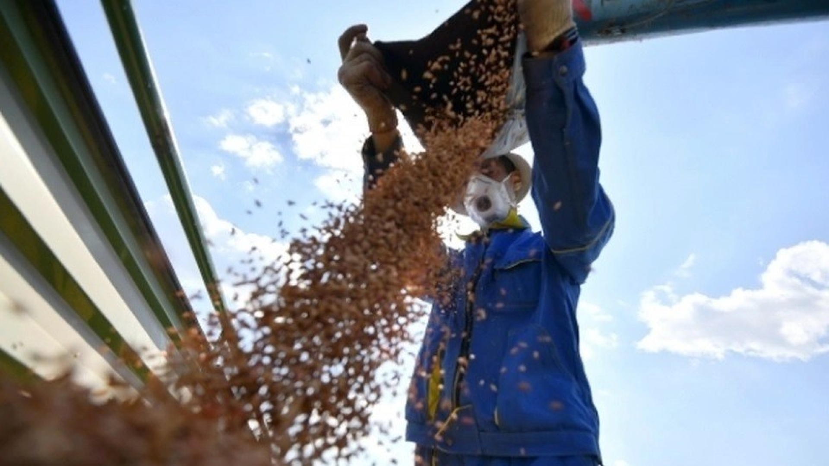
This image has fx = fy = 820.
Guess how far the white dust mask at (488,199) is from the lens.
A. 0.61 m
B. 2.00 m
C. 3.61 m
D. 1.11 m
B. 2.00 m
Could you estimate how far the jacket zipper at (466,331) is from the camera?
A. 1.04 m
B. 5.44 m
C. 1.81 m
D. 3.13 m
C. 1.81 m
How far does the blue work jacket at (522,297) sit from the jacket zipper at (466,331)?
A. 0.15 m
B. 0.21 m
A. 0.15 m
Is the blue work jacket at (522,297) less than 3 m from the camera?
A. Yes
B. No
A. Yes
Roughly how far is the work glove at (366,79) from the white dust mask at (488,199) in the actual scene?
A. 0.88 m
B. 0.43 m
B. 0.43 m
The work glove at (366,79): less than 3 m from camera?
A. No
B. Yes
B. Yes
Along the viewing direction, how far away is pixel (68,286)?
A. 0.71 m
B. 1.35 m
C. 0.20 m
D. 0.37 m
B. 1.35 m
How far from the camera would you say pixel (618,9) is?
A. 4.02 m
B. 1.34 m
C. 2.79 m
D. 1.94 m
D. 1.94 m
